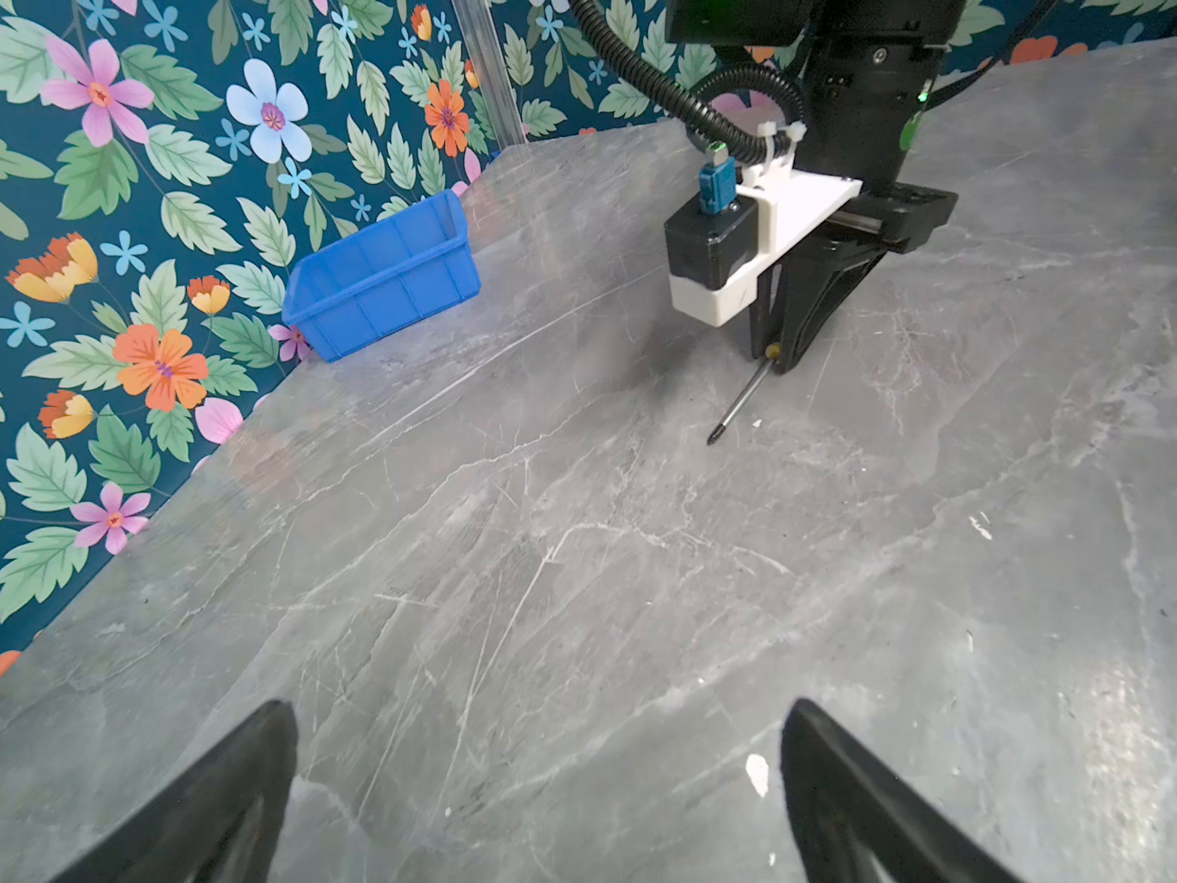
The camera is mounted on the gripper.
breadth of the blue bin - 19 centimeters
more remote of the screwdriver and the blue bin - the blue bin
